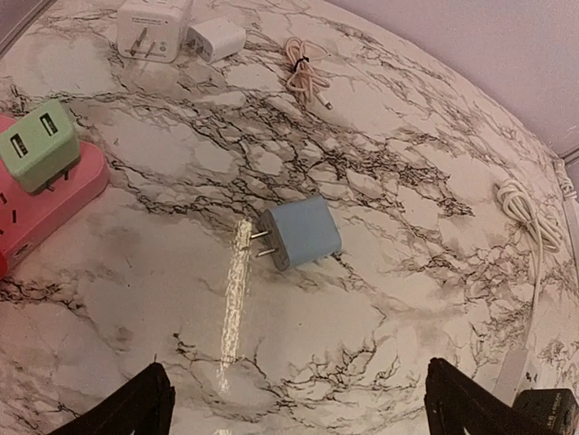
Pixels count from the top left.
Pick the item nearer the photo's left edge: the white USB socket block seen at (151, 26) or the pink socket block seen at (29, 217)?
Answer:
The pink socket block
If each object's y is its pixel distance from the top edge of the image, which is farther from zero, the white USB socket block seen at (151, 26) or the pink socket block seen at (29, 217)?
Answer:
The pink socket block
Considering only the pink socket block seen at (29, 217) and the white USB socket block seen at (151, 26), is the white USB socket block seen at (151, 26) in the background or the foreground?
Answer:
The background
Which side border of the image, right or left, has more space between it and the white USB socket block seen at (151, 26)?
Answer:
Right
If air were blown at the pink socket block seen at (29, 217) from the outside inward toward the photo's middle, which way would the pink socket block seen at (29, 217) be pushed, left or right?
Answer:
Right
